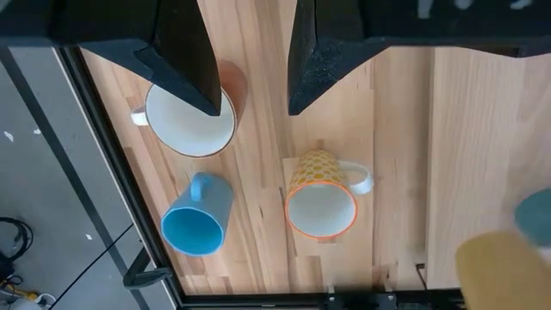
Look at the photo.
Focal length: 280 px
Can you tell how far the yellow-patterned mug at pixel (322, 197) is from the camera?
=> 388 millimeters.
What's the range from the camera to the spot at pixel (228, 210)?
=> 423 millimeters.
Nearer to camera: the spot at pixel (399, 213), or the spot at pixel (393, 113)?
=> The spot at pixel (393, 113).
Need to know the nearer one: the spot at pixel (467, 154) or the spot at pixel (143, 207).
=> The spot at pixel (467, 154).
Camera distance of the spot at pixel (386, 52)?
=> 346 millimeters.
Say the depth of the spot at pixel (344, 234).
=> 485 millimeters.
